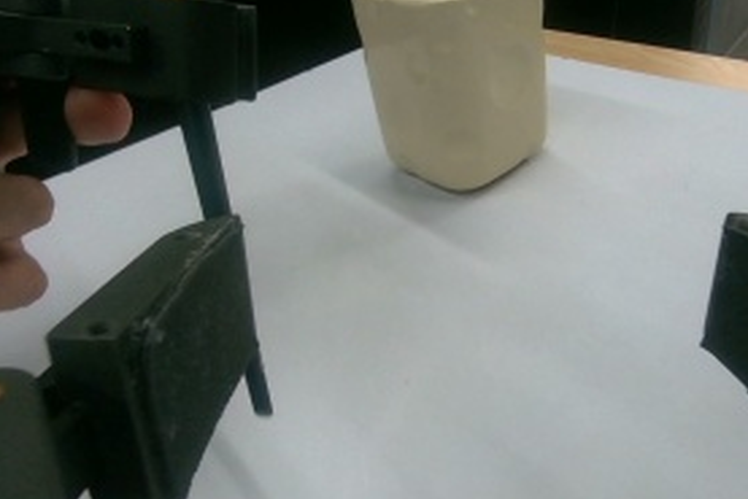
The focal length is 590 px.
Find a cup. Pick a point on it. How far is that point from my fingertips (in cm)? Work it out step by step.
Where the fingertips would meet: pixel (485, 298), depth ≈ 11.2 cm
Cup: pixel (449, 14), depth ≈ 26.9 cm
Ahead = object depth - fingertip depth = 26.9 - 11.2 = 15.7 cm
Right of the fingertips ≈ -0.4 cm
Down from the fingertips ≈ -12.1 cm
Distance = √(ahead² + right² + down²) = √(15.7² + (-0.4)² + (-12.1)²) = 19.8 cm
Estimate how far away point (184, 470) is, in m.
0.074
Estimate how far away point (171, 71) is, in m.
0.132
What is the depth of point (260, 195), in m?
0.374
